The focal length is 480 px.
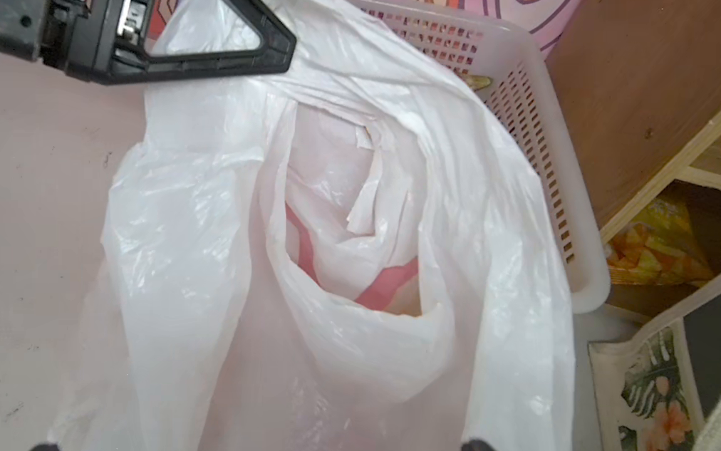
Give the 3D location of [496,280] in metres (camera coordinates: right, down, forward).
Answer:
(0.046, 0.018, 0.188)

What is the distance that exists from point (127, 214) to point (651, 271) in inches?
18.48

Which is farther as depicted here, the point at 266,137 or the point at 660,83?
the point at 660,83

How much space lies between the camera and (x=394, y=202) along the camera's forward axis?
8.44 inches

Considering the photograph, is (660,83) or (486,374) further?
(660,83)

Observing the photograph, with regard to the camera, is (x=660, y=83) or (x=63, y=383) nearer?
(x=63, y=383)

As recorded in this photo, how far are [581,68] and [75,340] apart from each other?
0.52 metres

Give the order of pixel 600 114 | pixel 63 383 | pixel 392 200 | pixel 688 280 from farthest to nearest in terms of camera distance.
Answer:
pixel 688 280 → pixel 600 114 → pixel 63 383 → pixel 392 200

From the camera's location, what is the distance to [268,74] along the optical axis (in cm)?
18.2

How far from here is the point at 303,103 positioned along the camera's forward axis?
0.20m

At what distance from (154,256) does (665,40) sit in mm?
396

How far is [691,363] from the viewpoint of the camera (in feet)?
1.27

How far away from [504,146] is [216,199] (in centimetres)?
10.9

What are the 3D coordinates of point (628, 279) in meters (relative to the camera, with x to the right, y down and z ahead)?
(0.231, 0.043, 0.493)

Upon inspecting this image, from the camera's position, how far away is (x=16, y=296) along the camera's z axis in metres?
0.35

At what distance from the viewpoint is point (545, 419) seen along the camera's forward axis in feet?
0.63

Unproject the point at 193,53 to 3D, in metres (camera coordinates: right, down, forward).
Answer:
(-0.066, -0.064, 0.177)

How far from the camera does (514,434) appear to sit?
18.9 cm

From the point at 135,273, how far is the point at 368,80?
0.12 metres

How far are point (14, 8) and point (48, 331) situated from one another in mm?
314

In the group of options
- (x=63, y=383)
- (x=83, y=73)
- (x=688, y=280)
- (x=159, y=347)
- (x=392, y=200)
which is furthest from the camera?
(x=688, y=280)

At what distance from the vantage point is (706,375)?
37.1cm

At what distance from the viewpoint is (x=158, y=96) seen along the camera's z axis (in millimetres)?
176
